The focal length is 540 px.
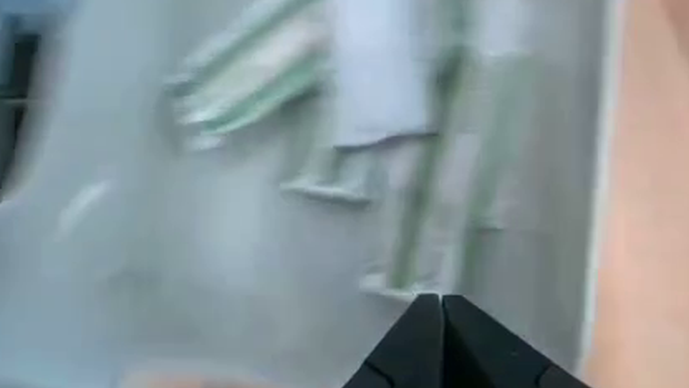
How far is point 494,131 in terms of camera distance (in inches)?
7.16

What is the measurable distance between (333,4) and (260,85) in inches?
1.56

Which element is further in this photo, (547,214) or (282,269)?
(282,269)

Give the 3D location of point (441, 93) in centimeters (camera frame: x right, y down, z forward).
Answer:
(3.4, -3.5, 18.8)

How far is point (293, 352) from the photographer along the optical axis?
0.19 m

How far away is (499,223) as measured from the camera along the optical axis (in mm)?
176

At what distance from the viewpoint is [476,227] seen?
176 millimetres

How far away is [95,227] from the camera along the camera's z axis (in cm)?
20.4

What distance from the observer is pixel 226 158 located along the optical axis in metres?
0.20

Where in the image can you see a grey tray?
[189, 257]

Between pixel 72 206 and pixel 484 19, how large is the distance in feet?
0.54

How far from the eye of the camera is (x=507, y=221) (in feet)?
0.57

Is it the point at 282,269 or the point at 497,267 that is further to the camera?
the point at 282,269

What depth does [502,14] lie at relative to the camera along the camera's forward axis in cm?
19.2

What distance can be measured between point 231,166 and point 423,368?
0.15 meters

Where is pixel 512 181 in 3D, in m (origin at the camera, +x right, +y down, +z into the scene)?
(0.057, -0.004, 0.178)

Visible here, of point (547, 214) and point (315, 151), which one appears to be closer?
point (547, 214)

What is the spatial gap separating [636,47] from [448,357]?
147 millimetres
